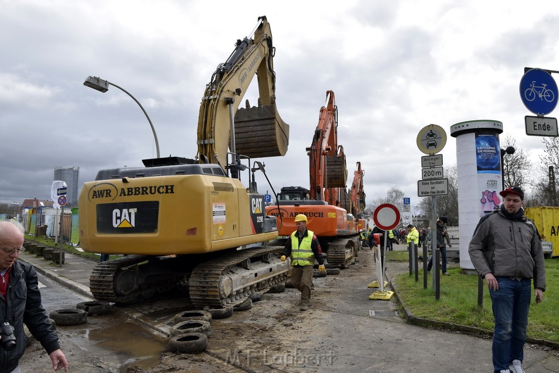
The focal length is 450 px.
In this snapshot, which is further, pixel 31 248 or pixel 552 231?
pixel 31 248

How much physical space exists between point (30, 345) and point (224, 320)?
2.91 metres

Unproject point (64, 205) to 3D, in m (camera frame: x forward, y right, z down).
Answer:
(17.47, -8.36, 0.74)

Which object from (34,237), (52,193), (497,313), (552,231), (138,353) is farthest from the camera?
(34,237)

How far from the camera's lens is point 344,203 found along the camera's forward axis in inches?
952

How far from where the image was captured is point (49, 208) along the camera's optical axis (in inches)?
1396

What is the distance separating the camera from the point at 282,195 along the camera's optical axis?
1812 cm

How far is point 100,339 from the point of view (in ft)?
21.4

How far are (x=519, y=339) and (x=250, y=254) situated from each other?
5839 mm

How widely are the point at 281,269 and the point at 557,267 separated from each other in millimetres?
8502

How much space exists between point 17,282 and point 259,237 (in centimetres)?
681

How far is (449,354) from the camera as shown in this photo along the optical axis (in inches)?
220

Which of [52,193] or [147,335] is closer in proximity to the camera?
[147,335]

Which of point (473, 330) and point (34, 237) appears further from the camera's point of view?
point (34, 237)

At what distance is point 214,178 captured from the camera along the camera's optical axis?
25.9 feet

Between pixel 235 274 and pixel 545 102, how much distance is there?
606 cm

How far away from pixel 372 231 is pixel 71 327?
91.2ft

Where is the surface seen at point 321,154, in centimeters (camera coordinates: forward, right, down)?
(1697, 158, -120)

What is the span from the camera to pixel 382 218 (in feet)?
33.2

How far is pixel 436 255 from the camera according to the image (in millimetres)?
8273

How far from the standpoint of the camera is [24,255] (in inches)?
872

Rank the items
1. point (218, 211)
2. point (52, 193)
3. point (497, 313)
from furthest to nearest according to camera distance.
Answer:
1. point (52, 193)
2. point (218, 211)
3. point (497, 313)

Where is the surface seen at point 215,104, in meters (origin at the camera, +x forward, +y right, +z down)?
(9.22, -1.32, -1.68)
